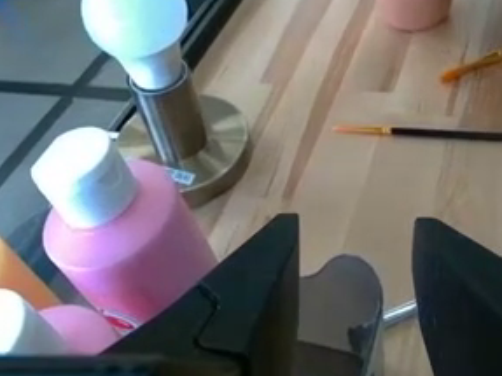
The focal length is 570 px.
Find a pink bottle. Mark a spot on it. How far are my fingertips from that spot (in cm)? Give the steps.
Where the fingertips would meet: pixel (360, 252), depth ≈ 11.0 cm
Pink bottle: pixel (126, 247), depth ≈ 18.5 cm
Forward = object depth − fingertip depth = 18.5 − 11.0 = 7.5 cm
Right of the fingertips ≈ -6.9 cm
Down from the fingertips ≈ 1.2 cm
Total distance = √(forward² + right² + down²) = √(7.5² + (-6.9)² + 1.2²) = 10.3 cm
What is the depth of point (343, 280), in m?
0.235
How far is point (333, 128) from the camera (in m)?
0.412
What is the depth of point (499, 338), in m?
0.069
